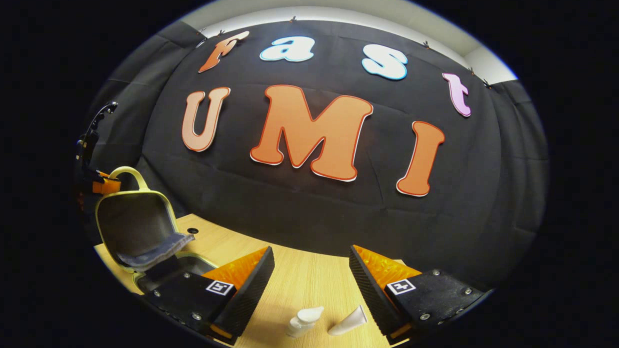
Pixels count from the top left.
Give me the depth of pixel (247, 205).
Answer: 0.570 m
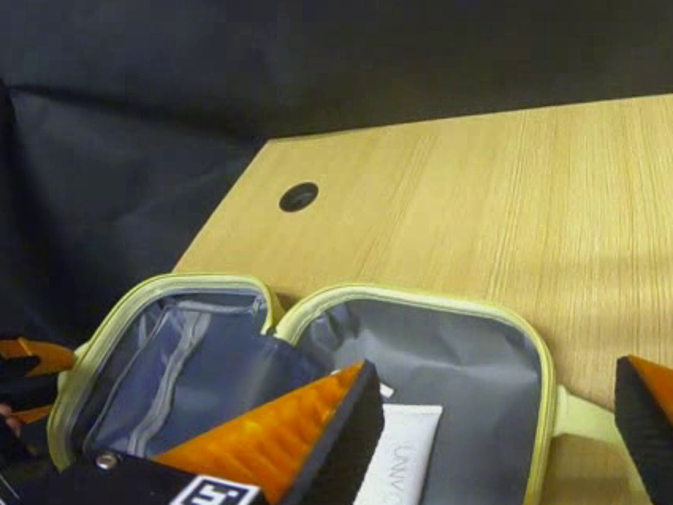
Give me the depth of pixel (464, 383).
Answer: 0.352 m
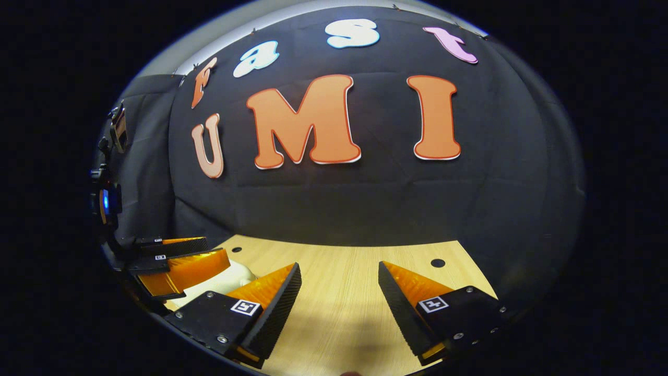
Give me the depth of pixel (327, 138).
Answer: 0.453 m
